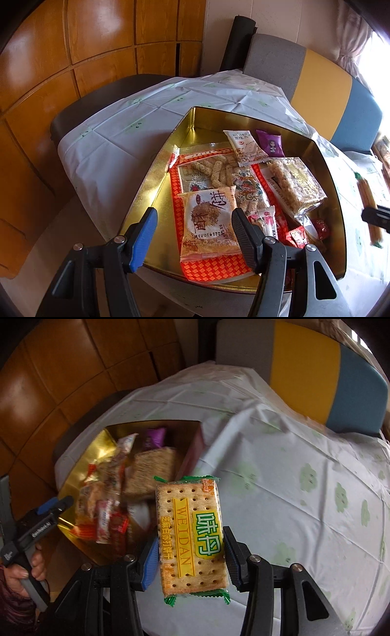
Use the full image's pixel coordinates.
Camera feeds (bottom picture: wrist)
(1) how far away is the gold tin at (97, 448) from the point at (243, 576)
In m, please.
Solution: ~0.408 m.
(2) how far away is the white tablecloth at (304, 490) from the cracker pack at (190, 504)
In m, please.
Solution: ~0.223 m.
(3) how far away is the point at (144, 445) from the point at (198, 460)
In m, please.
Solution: ~0.119 m.
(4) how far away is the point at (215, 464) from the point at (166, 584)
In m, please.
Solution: ~0.217 m.
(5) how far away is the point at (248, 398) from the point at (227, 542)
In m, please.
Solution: ~0.445 m.
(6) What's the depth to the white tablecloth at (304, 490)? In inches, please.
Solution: ~8.2 in.
